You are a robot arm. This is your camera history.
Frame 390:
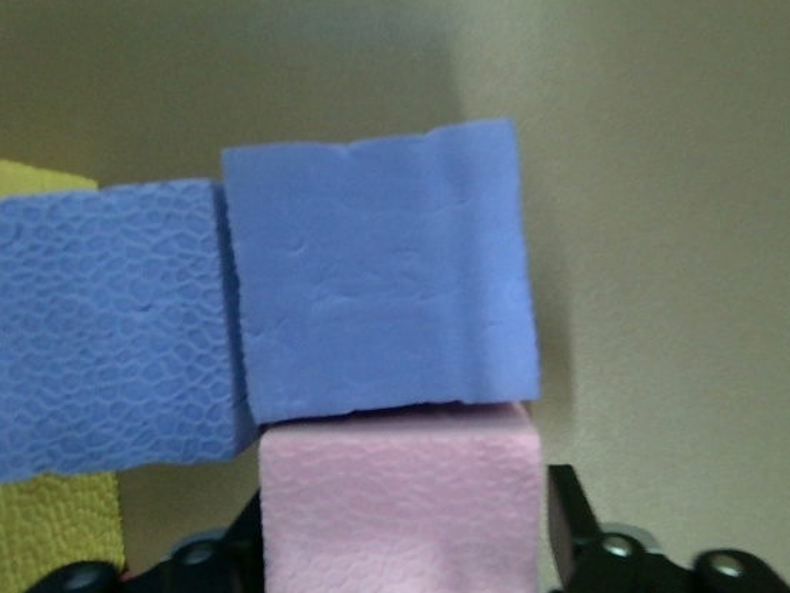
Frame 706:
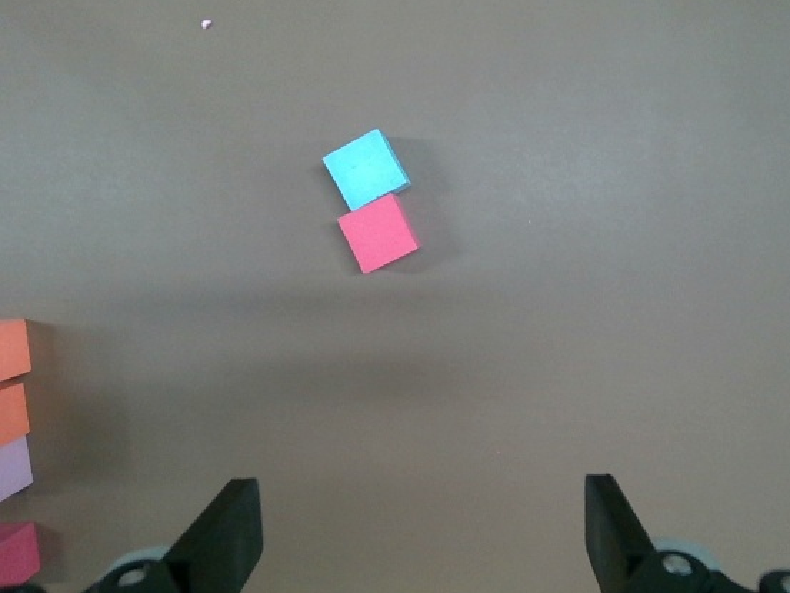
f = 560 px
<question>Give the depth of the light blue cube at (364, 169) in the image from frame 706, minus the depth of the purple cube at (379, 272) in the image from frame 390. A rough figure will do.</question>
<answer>41 centimetres</answer>
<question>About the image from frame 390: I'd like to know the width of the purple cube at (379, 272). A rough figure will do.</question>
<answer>6 centimetres</answer>
